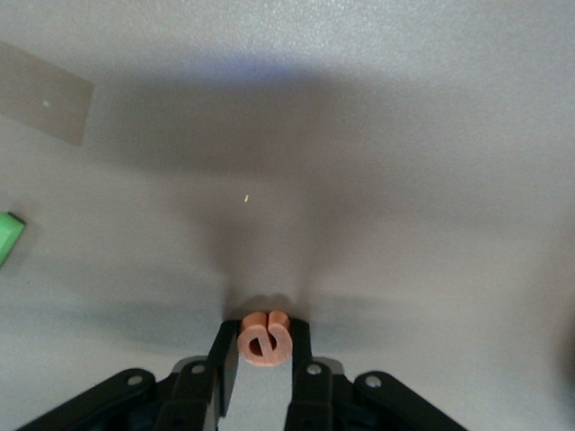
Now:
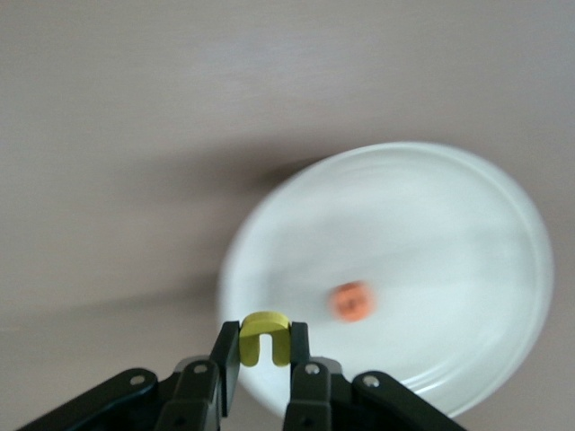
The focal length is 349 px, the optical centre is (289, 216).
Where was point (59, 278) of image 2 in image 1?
[384, 142]
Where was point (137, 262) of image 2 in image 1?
[524, 164]
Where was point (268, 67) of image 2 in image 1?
out of view
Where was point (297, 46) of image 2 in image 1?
out of view
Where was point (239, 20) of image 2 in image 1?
out of view
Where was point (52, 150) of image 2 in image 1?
out of view
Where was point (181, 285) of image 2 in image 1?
[559, 226]
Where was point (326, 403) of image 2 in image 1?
on the gripper
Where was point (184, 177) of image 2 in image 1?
out of view
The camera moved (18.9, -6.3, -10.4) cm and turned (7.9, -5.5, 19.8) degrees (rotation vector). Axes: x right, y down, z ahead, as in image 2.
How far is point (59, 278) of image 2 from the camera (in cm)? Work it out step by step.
Match in image 1: (384, 142)
Lens distortion: small
With the camera's turn undone = (384, 142) rotated by (-7.9, 5.5, -19.8) degrees = (395, 156)
Disparity in x = 395 − 59 = 336 px
Pixels from centre = 395 − 289 = 106 px
Depth = (focal length × move right − pixels from centre × move ahead) ÷ disparity = (349 × 18.9 − 106 × (-10.4)) ÷ 336 = (6596.1 − (-1102.4)) ÷ 336 = 7698.5 ÷ 336 = 22.9 cm
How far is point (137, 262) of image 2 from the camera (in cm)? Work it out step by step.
Match in image 1: (524, 164)
Lens distortion: small
With the camera's turn undone = (524, 164) rotated by (-7.9, 5.5, -19.8) degrees = (543, 124)
Disparity in x = 543 − 137 = 406 px
Pixels from centre = 543 − 289 = 254 px
Depth = (focal length × move right − pixels from centre × move ahead) ÷ disparity = (349 × 18.9 − 254 × (-10.4)) ÷ 406 = (6596.1 − (-2641.6)) ÷ 406 = 9237.7 ÷ 406 = 22.8 cm
